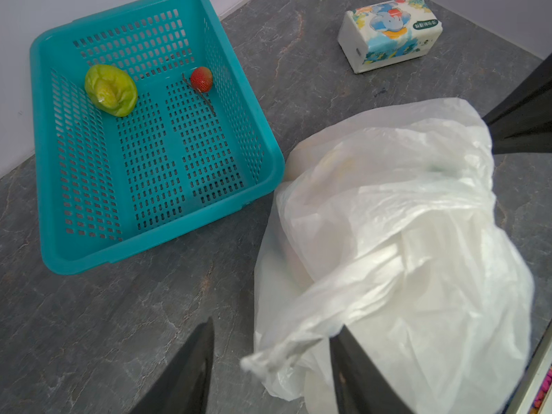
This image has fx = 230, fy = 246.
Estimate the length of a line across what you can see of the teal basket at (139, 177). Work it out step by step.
True span: about 26.2 cm
Opposite edges: (36, 165), (246, 79)
Apparent span = sqrt((246 - 36)^2 + (165 - 79)^2) = 227 px
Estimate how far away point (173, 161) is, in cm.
38.2
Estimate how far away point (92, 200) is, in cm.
30.9
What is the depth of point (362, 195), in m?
0.102
